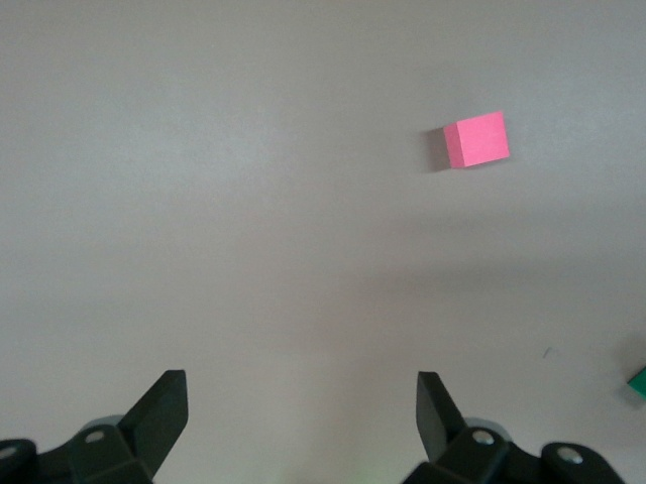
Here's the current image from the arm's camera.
Input: camera to the spot at pixel 560,448 distance pls
Write numbers in words.
Output: ten centimetres
Input: Let me know the depth of the spot at pixel 211,267. Write numbers in words.
Output: sixty centimetres
Input: checking depth order, the spot at pixel 416,441 or the spot at pixel 624,115 nearer the camera?
Output: the spot at pixel 624,115
